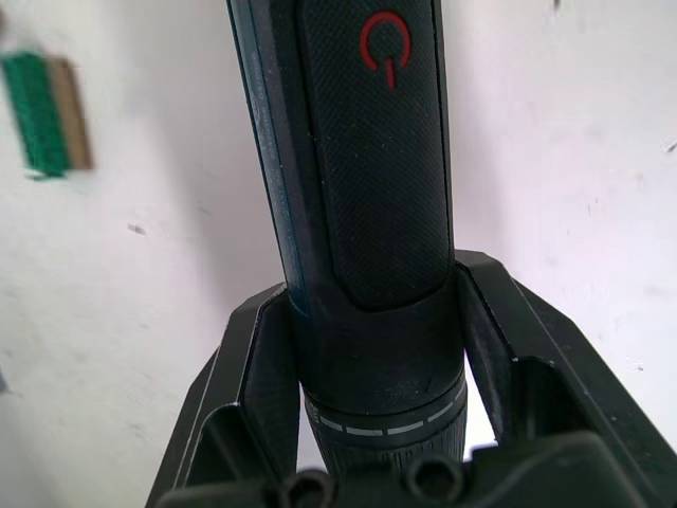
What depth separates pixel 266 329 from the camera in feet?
0.250

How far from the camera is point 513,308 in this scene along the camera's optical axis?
6.9cm

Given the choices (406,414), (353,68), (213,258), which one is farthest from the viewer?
(213,258)

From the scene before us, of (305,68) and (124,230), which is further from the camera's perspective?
(124,230)

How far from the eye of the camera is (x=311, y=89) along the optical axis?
63mm

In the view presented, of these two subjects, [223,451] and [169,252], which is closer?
[223,451]

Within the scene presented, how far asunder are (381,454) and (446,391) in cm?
1.9

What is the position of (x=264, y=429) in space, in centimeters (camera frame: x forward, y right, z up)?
(6.7, -1.2, -2.9)

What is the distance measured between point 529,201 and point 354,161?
2.87 inches

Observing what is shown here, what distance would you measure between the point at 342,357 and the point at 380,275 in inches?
0.72

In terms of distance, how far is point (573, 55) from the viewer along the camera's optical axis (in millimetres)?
105

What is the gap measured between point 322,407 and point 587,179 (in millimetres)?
93

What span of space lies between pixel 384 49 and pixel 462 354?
0.062 meters

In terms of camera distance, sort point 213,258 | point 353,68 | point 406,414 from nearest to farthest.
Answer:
point 353,68 < point 406,414 < point 213,258

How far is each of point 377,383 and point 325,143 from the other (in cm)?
4.6

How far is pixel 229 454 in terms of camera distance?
6.4 cm

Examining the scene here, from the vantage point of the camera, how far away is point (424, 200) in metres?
0.072

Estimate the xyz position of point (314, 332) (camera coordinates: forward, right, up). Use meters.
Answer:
(0.079, -0.005, -0.015)

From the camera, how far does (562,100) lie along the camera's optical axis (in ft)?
0.356

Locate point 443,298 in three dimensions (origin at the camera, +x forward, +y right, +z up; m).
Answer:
(0.079, 0.020, -0.009)

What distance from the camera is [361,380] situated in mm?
81

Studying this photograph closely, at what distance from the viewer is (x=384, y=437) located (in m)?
0.085

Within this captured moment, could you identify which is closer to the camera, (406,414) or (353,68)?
(353,68)
